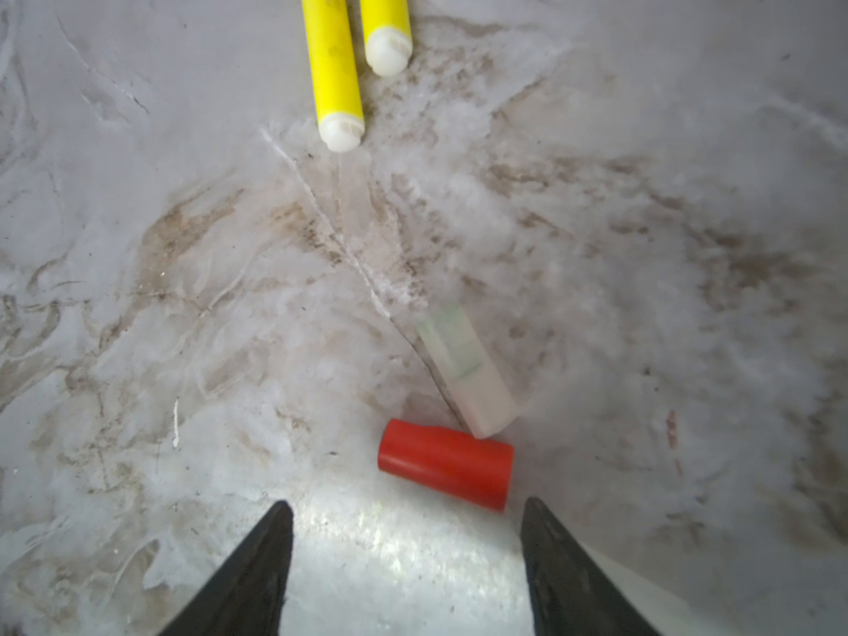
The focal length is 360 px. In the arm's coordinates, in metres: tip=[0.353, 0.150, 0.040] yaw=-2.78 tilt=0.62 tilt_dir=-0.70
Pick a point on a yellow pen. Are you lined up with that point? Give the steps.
Yellow pen: at (328, 32)
Spot straight below the gripper: (427, 483)
Offset right in the picture ≈ -0.027 m
Offset up in the picture ≈ 0.137 m
Picture right, in the arm's axes = (cos(yaw), sin(yaw)) = (cos(-2.78), sin(-2.78)) = (-0.935, -0.354)
Picture up, in the arm's axes = (-sin(yaw), cos(yaw)) = (0.354, -0.935)
Move = offset right · picture right + offset up · picture up = -0.027 · (-0.935, -0.354) + 0.137 · (0.354, -0.935) = (0.074, -0.119) m
Goal = tip + move = (0.353, 0.150) + (0.074, -0.119) = (0.427, 0.031) m
Distance to move = √(0.074² + (-0.119)²) = 0.140 m
Lined up (within 0.02 m)? 0.140 ≥ 0.02, so no
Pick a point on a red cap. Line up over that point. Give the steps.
Red cap: at (459, 465)
Spot straight below the gripper: (427, 483)
Offset right in the picture ≈ 0.013 m
Offset up in the picture ≈ 0.011 m
Picture right, in the arm's axes = (cos(yaw), sin(yaw)) = (cos(-2.78), sin(-2.78)) = (-0.935, -0.354)
Picture up, in the arm's axes = (-sin(yaw), cos(yaw)) = (0.354, -0.935)
Move = offset right · picture right + offset up · picture up = 0.013 · (-0.935, -0.354) + 0.011 · (0.354, -0.935) = (-0.008, -0.015) m
Goal = tip + move = (0.353, 0.150) + (-0.008, -0.015) = (0.345, 0.135) m
Distance to move = √((-0.008)² + (-0.015)²) = 0.017 m
Already lined up (within 0.02 m)? 0.017 < 0.02, so yes
